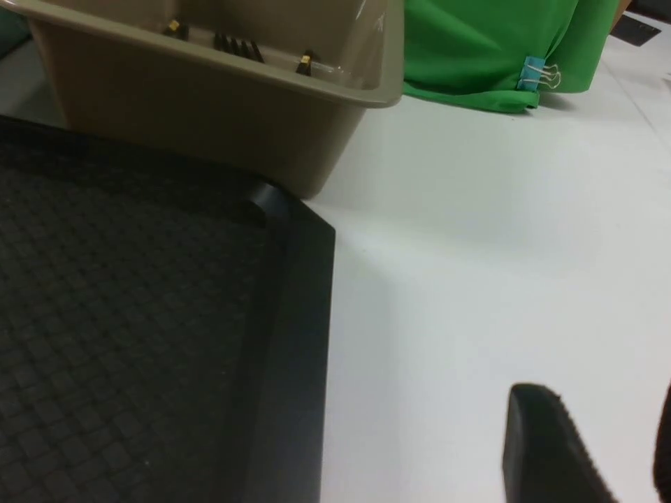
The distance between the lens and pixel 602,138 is 602 mm.
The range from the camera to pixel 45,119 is 414 mm.
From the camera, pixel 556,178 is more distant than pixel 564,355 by 174 mm.
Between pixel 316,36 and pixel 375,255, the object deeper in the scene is pixel 316,36.
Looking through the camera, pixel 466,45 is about 573 mm away.
